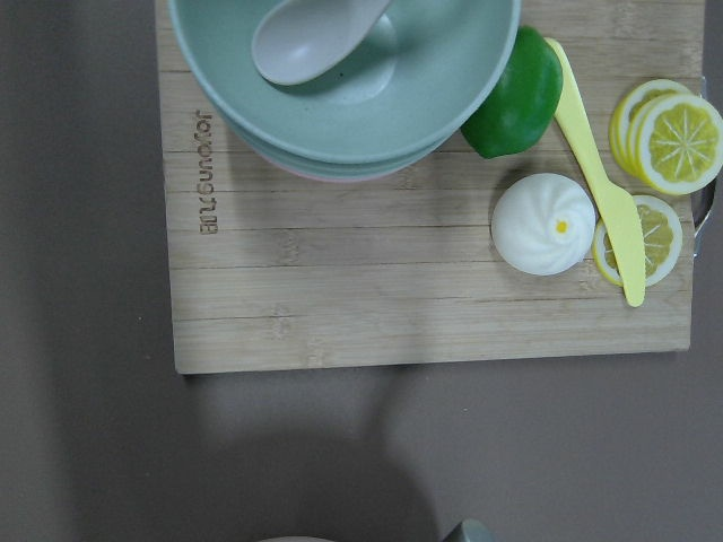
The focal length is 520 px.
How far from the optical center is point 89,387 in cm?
32.7

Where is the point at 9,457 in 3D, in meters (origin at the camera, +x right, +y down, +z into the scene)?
(-0.222, 0.119, 0.327)

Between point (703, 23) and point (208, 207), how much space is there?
32.8cm

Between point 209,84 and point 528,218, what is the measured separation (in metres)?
0.186

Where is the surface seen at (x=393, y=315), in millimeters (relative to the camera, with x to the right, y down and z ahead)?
(19, 29, 324)

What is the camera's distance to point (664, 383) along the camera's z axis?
36.3cm

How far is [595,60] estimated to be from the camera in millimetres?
322

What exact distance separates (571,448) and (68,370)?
335mm

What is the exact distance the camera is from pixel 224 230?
308 millimetres

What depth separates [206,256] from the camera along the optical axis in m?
0.309

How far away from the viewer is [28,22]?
0.301 meters

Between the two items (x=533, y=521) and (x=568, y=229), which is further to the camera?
(x=533, y=521)

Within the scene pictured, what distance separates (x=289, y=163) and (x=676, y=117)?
24.1 cm

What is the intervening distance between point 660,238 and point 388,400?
203 mm

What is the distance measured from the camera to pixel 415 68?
0.249 meters

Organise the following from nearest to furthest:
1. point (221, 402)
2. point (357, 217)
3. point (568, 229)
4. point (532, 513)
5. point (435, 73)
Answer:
point (435, 73) → point (568, 229) → point (357, 217) → point (221, 402) → point (532, 513)

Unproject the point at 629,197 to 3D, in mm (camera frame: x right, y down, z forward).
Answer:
(165, -45, 324)

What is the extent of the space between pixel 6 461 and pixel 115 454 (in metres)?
0.067

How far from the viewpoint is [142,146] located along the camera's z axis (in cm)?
31.4

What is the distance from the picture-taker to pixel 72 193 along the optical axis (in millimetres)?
313

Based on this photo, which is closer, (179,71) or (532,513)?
(179,71)

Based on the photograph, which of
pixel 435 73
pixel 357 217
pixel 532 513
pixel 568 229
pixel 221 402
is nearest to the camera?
pixel 435 73

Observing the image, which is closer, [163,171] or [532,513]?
[163,171]
